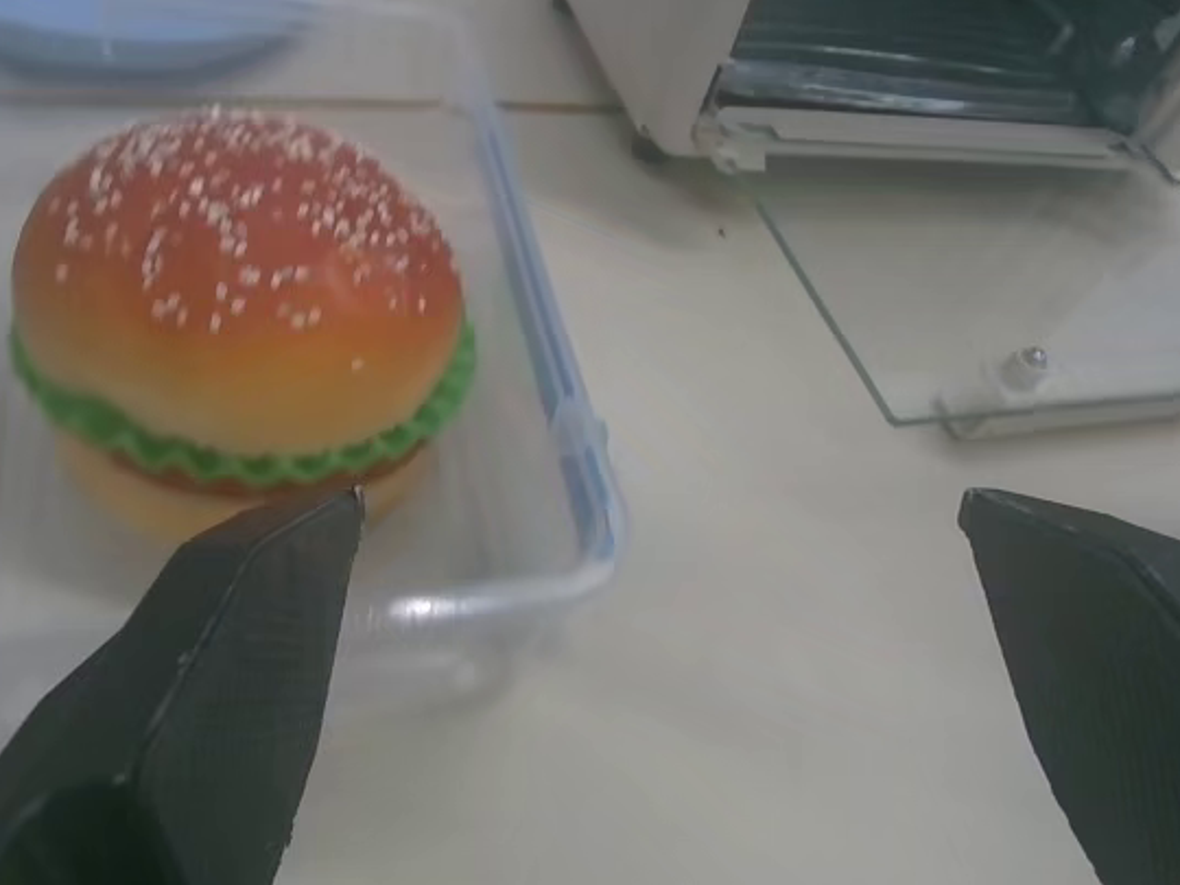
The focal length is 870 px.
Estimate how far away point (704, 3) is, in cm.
26.8
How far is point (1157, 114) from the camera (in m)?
0.356
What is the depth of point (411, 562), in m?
0.200
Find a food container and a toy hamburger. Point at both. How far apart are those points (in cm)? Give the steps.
Food container: pixel (510, 536), depth ≈ 20.9 cm
Toy hamburger: pixel (243, 335), depth ≈ 16.2 cm
Offset across the image ≈ 6.2 cm
Depth offset = 20.9 - 16.2 = 4.7 cm
Straight-line distance = sqrt(offset across the image^2 + depth offset^2) = sqrt(6.2^2 + 4.7^2) = 7.8 cm
